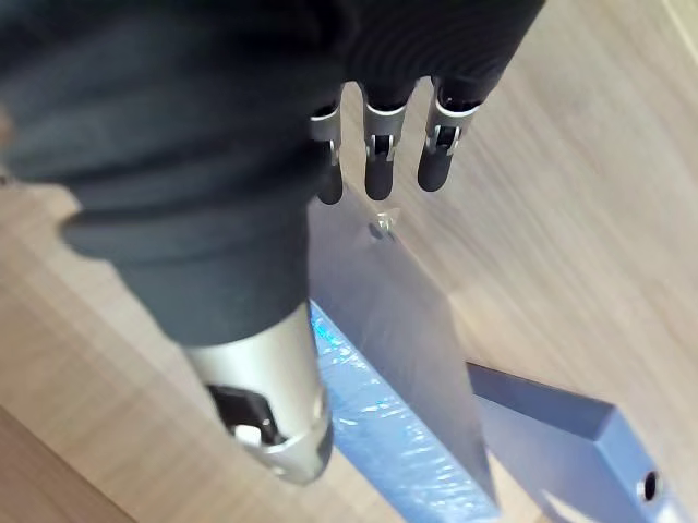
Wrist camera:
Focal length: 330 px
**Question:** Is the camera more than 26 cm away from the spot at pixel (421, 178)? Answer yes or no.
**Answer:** No.

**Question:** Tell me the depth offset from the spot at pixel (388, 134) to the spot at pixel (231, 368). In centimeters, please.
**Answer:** -6.6 cm.

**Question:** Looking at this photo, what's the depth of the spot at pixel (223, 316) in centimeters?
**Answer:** 6.5 cm.

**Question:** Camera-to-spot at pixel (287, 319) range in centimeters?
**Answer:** 7.0 cm.

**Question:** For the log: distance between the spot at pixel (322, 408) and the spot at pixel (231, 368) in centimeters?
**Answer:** 2.6 cm.

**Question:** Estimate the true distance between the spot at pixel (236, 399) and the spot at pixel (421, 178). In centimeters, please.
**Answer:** 15.0 cm.

